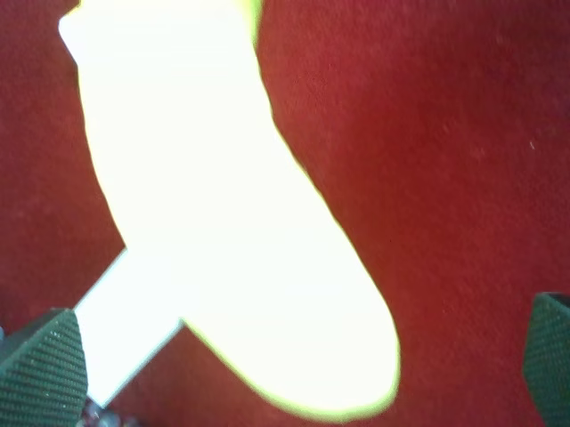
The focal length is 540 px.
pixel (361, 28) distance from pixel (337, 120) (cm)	6
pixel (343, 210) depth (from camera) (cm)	37
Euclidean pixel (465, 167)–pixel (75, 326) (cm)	29
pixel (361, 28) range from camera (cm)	37
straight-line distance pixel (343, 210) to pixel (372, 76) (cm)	9
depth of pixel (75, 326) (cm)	12
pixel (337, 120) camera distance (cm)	37
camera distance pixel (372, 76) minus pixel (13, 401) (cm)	27
